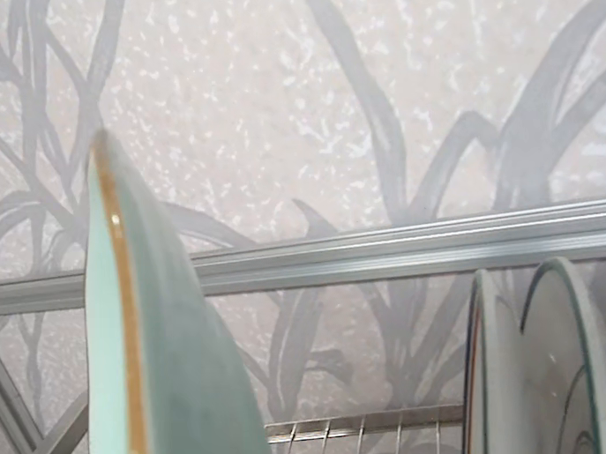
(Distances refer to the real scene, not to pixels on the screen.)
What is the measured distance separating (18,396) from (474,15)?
0.717 m

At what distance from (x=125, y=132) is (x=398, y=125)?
0.253m

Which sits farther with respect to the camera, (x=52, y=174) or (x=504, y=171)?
(x=52, y=174)

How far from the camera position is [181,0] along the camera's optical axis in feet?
1.624

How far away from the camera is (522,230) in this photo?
0.432 metres

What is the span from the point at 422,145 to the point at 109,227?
0.408 metres

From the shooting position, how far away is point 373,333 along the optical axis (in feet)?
1.774

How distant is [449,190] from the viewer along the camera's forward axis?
468 millimetres

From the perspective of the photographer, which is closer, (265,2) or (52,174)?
(265,2)

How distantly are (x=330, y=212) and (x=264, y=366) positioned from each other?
184 millimetres

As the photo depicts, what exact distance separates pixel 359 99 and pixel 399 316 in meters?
0.175

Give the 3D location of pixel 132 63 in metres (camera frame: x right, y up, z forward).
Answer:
(-0.148, 0.127, 0.533)

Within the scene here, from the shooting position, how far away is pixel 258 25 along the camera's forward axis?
479mm

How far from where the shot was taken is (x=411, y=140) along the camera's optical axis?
467 millimetres

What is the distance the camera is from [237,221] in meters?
0.552

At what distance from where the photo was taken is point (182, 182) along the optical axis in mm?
559

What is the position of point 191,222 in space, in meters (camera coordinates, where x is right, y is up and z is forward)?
(-0.108, 0.000, 0.571)

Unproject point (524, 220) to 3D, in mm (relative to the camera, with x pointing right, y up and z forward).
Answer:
(154, 0, 438)

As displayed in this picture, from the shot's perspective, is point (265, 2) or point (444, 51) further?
point (265, 2)

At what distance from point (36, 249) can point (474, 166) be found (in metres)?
0.480

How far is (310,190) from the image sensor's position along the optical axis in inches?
20.16

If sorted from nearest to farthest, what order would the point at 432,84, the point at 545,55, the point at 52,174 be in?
the point at 545,55
the point at 432,84
the point at 52,174

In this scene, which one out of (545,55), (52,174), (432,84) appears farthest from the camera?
(52,174)
